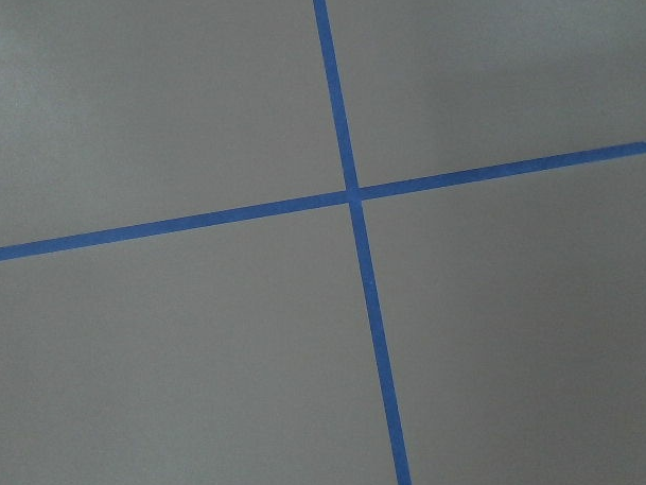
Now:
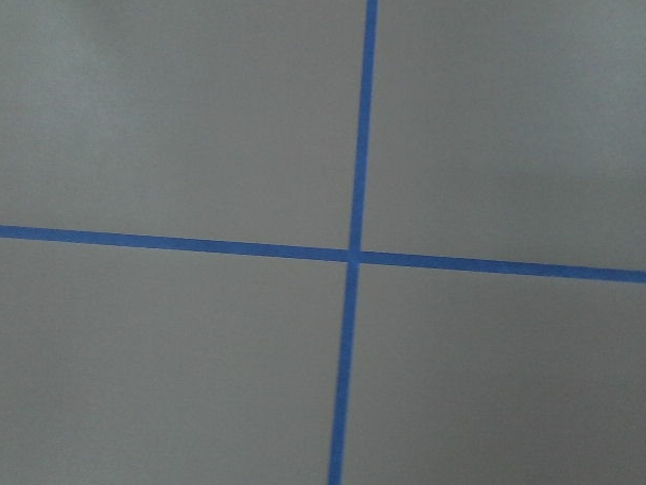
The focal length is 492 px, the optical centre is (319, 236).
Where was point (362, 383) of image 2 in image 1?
[392, 318]
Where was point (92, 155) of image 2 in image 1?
[52, 154]
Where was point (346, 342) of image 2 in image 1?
[367, 282]
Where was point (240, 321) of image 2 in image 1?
[256, 287]
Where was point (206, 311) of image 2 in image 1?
[219, 286]
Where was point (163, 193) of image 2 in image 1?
[140, 177]
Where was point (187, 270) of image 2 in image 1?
[187, 250]
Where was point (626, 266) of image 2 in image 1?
[624, 141]
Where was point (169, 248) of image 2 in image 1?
[163, 233]
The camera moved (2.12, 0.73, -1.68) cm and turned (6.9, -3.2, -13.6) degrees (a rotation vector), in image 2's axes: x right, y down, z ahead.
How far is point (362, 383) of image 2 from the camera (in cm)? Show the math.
In image 1: (392, 318)
Lens distortion: small
Corrected for the turn = (392, 318) rotated by (-6.9, 3.2, 13.6) degrees = (393, 400)
Disparity in x = 393 − 362 = 31 px
Pixels from centre = 393 − 319 = 74 px
Depth = (focal length × move right − pixels from centre × move ahead) / disparity = (492 × 2.12 − 74 × (-1.68)) / 31 = (1043.04 − (-124.32)) / 31 = 1167.36 / 31 = 37.7 cm
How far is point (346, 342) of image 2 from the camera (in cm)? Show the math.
In image 1: (367, 282)
Lens distortion: small
Corrected for the turn = (367, 282) rotated by (-6.9, 3.2, 13.6) degrees = (376, 356)
Disparity in x = 376 − 346 = 30 px
Pixels from centre = 376 − 319 = 57 px
Depth = (focal length × move right − pixels from centre × move ahead) / disparity = (492 × 2.12 − 57 × (-1.68)) / 30 = (1043.04 − (-95.76)) / 30 = 1138.8 / 30 = 38.0 cm
